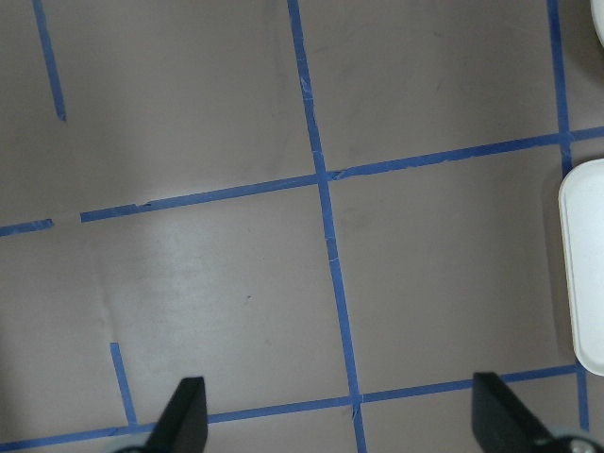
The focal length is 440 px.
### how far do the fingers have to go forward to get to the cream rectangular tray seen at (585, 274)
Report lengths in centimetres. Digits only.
28.0

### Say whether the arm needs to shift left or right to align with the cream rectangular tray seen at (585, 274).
right

